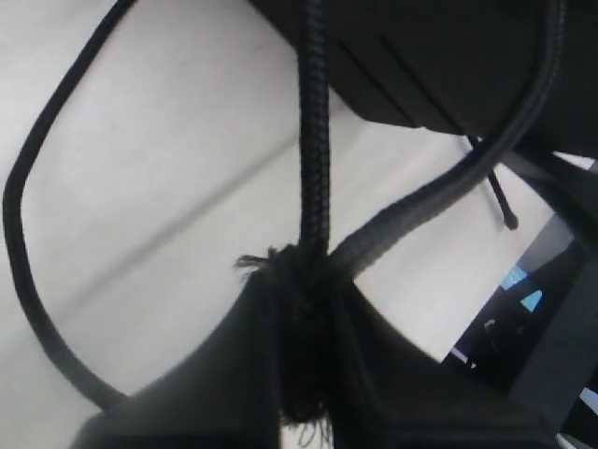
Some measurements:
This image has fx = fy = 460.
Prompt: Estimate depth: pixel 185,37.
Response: Approx. 26.0 cm.

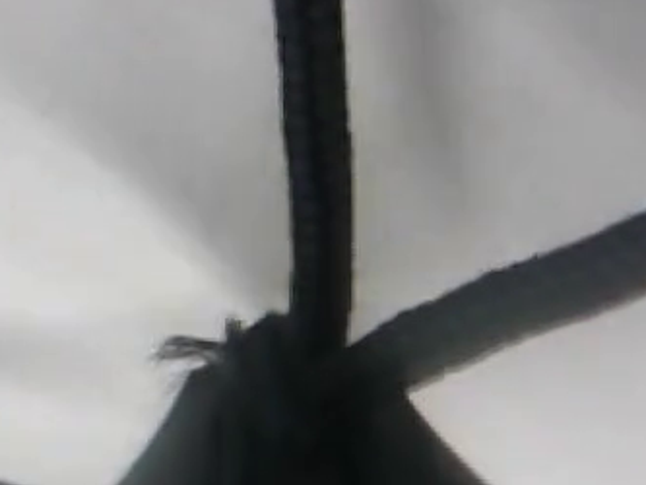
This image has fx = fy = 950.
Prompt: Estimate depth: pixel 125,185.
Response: Approx. 12.2 cm.

